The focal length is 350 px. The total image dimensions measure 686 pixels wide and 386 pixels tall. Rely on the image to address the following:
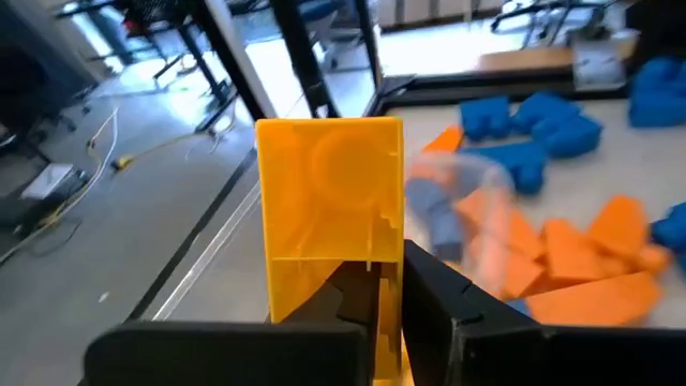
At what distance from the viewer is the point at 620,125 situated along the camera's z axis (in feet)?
1.38

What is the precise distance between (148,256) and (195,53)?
5.096ft

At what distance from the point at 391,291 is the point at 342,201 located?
0.03 m

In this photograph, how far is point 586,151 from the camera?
1.321 ft

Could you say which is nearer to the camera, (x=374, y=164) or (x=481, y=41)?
(x=374, y=164)

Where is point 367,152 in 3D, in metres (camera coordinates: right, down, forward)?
(0.005, -0.010, 0.081)

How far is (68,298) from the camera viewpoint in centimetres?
172.5

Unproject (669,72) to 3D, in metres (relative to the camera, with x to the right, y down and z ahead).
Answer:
(0.377, -0.145, 0.401)

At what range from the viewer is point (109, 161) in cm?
269.4

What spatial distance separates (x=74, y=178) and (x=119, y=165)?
303mm

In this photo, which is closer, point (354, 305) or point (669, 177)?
point (354, 305)

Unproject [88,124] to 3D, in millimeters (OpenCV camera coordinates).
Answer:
(-2530, -701, 3367)

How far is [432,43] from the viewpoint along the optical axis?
2678mm

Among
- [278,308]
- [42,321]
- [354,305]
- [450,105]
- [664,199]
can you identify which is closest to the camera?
[354,305]

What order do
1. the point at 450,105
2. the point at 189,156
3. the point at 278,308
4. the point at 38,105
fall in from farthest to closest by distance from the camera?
the point at 38,105
the point at 189,156
the point at 450,105
the point at 278,308

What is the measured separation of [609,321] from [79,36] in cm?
486.0

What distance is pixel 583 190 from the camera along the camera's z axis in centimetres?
36.9

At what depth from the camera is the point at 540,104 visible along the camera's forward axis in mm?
437

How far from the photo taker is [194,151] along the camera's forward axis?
7.957 feet

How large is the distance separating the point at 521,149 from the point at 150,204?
2.22 meters

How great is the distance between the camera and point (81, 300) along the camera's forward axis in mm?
1684

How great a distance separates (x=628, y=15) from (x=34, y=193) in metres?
3.21

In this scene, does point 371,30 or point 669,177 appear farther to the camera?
point 371,30
